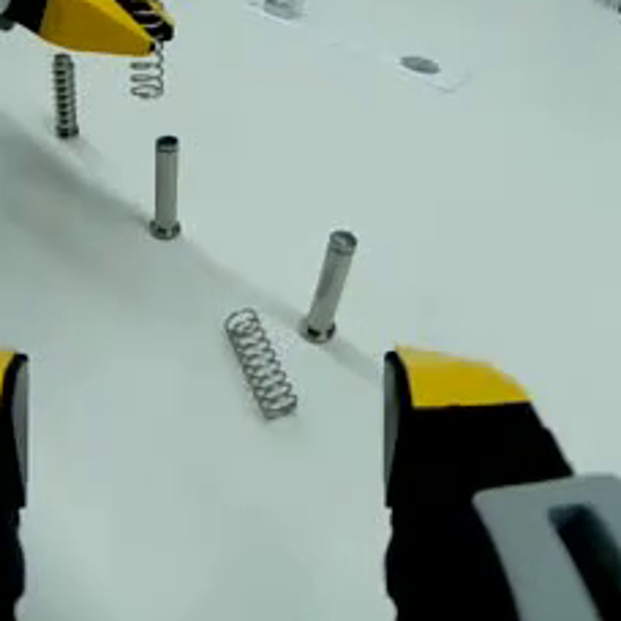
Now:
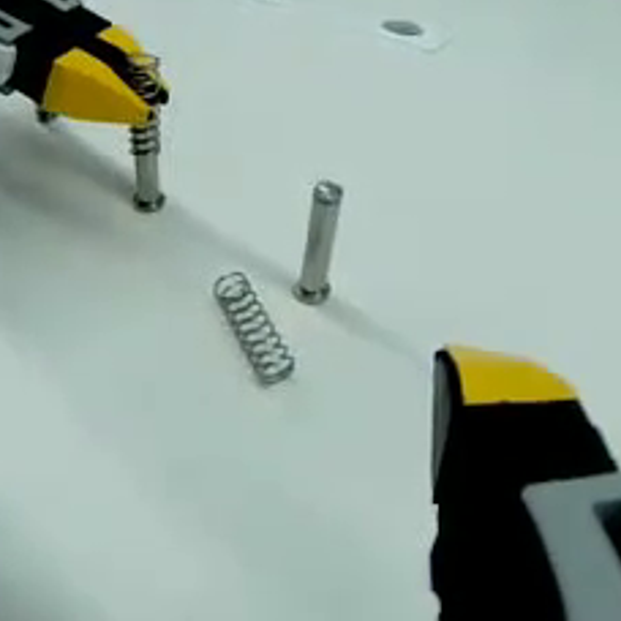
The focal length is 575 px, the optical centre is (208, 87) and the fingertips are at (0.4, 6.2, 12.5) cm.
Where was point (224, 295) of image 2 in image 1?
[235, 330]
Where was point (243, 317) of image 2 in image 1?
[252, 352]
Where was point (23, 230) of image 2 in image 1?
[38, 246]
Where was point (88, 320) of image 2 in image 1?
[101, 344]
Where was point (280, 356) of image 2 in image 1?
[284, 393]
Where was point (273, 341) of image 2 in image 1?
[278, 378]
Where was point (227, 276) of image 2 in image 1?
[238, 312]
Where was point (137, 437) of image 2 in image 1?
[145, 462]
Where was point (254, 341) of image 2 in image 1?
[261, 377]
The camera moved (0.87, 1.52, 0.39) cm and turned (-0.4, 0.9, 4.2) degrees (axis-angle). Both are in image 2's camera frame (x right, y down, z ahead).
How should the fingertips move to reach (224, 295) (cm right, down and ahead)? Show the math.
Match in image 1: (235, 330)
Lens distortion: too large to triangulate
Depth by eye ≈ 22.7 cm
Right of the camera ≈ 0.7 cm
Down from the camera ≈ 8.6 cm
Offset = (right, down, depth) - fingertips = (0.7, 8.6, 22.7) - (0.4, 6.2, 12.5) = (0.3, 2.4, 10.2) cm
Between the fingers? no
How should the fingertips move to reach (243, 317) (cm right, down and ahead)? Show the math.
Match in image 1: (252, 352)
Lens distortion: too large to triangulate
Depth by eye ≈ 21.5 cm
Right of the camera ≈ 1.4 cm
Down from the camera ≈ 9.1 cm
Offset = (right, down, depth) - fingertips = (1.4, 9.1, 21.5) - (0.4, 6.2, 12.5) = (1.0, 2.9, 9.0) cm
Between the fingers? no
